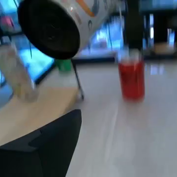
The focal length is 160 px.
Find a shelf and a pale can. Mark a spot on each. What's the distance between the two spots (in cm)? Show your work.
Shelf: at (21, 115), depth: about 38.6 cm
Pale can: at (13, 71), depth: about 37.7 cm
Offset in the image plane: about 10.8 cm
Depth offset = 38.6 - 37.7 = 0.9 cm
Total distance = sqrt(offset in the image plane^2 + depth offset^2) = sqrt(10.8^2 + 0.9^2) = 10.8 cm
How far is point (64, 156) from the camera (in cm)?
8.3
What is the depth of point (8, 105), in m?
0.431
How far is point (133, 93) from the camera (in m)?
0.418
